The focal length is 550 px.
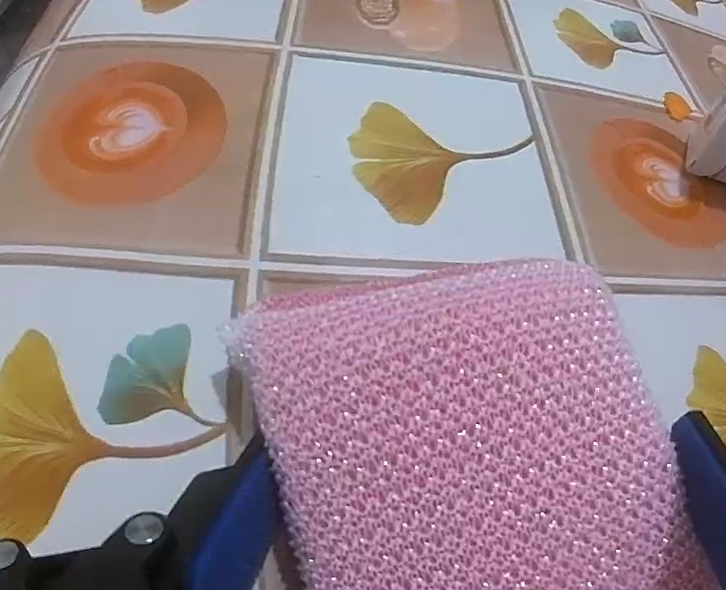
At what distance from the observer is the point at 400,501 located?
0.093m

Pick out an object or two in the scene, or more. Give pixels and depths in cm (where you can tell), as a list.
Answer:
- tiled table (336,107): 18.2 cm
- pink mesh sponge (469,473)

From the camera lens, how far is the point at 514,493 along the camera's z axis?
92 mm

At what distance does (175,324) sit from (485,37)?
0.177 meters

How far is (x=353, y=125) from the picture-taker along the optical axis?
179mm

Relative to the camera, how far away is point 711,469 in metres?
0.081

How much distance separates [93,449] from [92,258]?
0.170 ft

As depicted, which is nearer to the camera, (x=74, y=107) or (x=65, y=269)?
(x=65, y=269)

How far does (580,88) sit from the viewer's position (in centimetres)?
21.0

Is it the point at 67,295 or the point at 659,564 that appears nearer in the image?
the point at 659,564

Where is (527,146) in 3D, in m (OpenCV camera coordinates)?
(0.058, -0.054, 0.187)

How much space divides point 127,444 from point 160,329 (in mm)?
30

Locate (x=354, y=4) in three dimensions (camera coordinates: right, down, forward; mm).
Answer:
(-9, -125, 217)

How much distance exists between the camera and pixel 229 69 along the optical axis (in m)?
0.184

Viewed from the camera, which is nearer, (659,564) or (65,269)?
(659,564)

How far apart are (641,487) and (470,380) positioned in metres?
0.040

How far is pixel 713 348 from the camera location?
0.505ft

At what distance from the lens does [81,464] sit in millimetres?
113
